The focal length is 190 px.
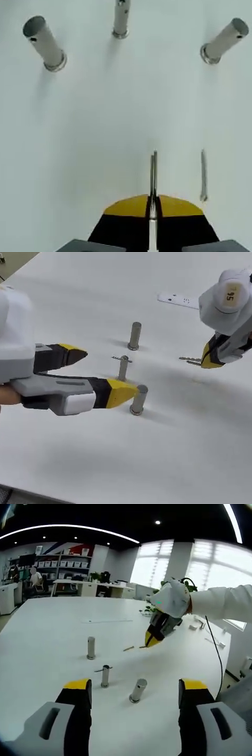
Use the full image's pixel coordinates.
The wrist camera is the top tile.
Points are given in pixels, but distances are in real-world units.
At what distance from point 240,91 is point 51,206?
24.2 centimetres

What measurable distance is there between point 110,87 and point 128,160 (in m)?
0.071

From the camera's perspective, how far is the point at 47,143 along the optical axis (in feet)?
0.554

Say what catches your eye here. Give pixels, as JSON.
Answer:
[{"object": "cotter pin", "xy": [153, 174]}]

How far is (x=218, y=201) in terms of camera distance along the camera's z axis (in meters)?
0.172

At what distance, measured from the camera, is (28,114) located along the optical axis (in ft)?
0.558

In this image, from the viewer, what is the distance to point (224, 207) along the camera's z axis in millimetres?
172

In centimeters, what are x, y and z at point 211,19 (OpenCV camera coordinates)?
(10.7, -13.6, 19.2)

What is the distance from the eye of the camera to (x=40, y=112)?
17.1 cm

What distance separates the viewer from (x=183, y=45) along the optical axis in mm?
186

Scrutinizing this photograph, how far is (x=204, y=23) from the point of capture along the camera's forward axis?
19.1 cm

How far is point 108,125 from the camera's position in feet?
0.570

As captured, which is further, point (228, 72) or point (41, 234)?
point (228, 72)

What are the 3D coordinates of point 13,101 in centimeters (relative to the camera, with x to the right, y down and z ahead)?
(-12.0, -2.4, 17.0)

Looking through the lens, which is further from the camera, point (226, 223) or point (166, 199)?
point (226, 223)

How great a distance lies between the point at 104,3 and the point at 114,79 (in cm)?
9.9

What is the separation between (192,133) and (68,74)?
13.7cm
